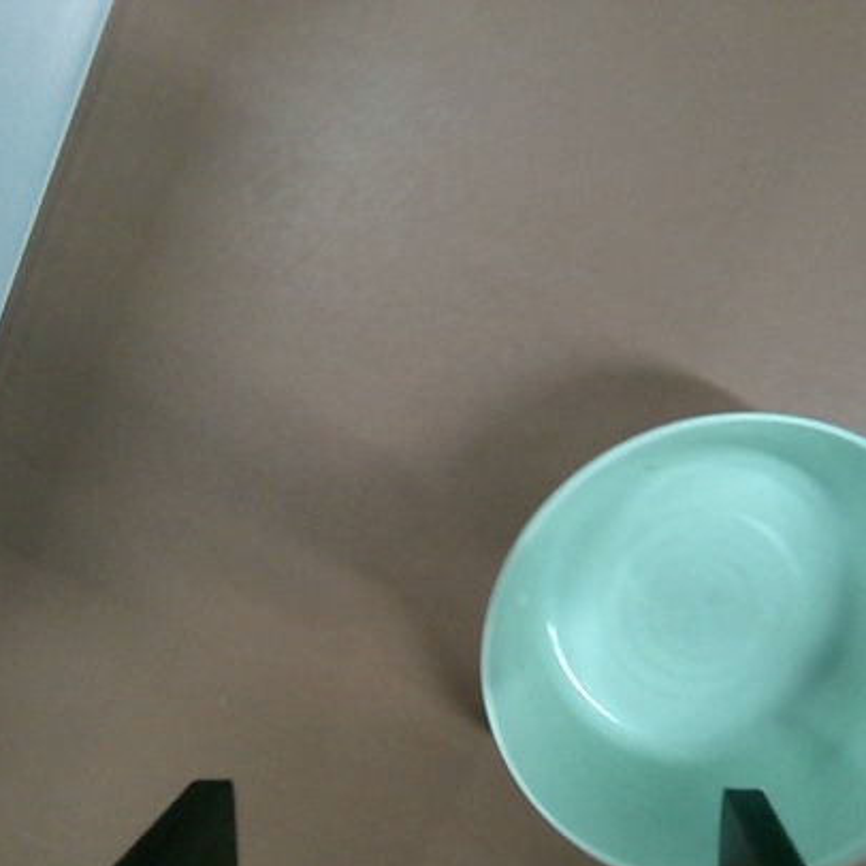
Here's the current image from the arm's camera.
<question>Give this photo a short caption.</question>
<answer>Mint-green bowl on a brown surface</answer>
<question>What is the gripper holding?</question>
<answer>Nothing; its jaws are open</answer>
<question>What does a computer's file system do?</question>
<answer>It organizes how files are stored, named and found on a storage device.</answer>
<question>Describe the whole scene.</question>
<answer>An empty, glossy mint-green bowl sits on a plain brown surface at the lower right, partly cut off by the edge of the photo. Two dark gripper tips show along the bottom, and a pale bluish area fills the upper left corner. Soft shadows fall across the surface beside the bowl.</answer>
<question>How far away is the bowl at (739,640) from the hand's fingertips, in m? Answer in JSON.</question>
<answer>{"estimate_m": 0.096}</answer>
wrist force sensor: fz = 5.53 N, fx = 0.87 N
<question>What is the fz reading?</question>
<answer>5.53 N</answer>
